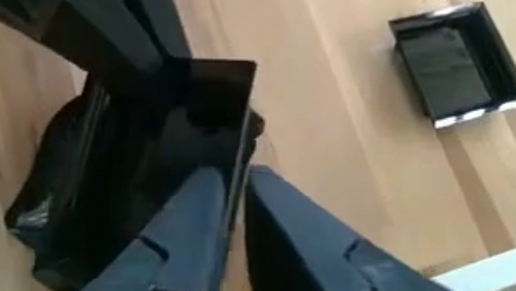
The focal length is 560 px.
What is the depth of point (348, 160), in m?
0.286
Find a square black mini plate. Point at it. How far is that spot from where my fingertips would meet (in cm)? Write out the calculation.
Where the fingertips would meet: pixel (237, 188), depth ~ 10.9 cm
Square black mini plate: pixel (468, 82), depth ~ 30.3 cm
Ahead = object depth - fingertip depth = 30.3 - 10.9 = 19.4 cm
Right of the fingertips ~ 14.5 cm
Down from the fingertips ~ -2.4 cm
Distance = sqrt(ahead**2 + right**2 + down**2) = sqrt(19.4**2 + 14.5**2 + (-2.4)**2) = 24.3 cm
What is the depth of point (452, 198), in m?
0.287
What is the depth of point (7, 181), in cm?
25.7
